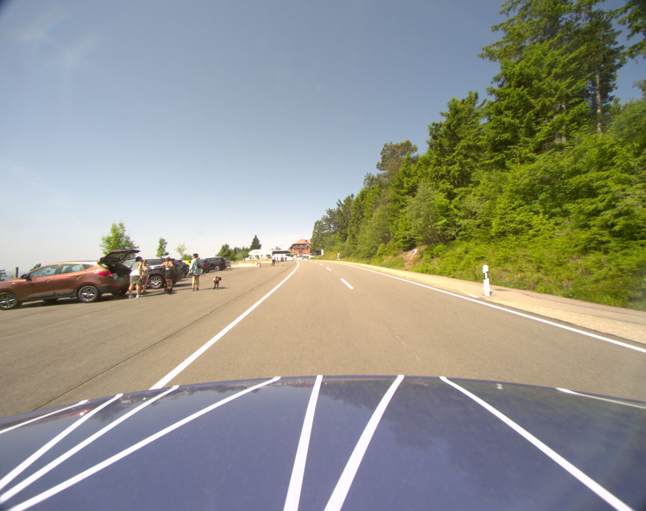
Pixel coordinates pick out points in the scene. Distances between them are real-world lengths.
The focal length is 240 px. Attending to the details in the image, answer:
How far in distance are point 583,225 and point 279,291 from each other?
49.3ft

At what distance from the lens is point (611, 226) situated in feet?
28.3

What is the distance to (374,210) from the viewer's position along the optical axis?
128ft

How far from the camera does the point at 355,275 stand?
17114 mm

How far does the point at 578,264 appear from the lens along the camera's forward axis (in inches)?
347

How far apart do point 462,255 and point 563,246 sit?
262 inches

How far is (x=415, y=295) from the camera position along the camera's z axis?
362 inches

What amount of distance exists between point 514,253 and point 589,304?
5285 millimetres

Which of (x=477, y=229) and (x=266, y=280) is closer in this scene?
(x=266, y=280)

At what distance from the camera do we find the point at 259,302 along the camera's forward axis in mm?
8524

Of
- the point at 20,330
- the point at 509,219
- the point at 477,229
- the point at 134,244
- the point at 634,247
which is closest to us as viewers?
the point at 20,330

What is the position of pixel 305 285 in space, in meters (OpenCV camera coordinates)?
(-0.88, 1.57, 12.38)

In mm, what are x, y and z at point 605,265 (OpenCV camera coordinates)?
(9582, 324, 8245)

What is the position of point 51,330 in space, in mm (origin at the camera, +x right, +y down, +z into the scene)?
(-6860, 1895, 5974)

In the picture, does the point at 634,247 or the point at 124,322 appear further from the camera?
the point at 634,247

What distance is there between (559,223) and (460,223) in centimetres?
610

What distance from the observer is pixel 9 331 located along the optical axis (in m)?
6.14

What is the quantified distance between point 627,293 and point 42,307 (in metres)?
19.9

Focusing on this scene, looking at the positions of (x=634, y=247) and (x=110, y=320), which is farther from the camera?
(x=634, y=247)

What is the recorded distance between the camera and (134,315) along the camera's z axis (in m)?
7.29

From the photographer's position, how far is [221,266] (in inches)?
1082

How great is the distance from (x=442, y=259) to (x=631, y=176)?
9630 mm

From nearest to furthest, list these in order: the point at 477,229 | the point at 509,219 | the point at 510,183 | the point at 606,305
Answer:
1. the point at 606,305
2. the point at 509,219
3. the point at 510,183
4. the point at 477,229
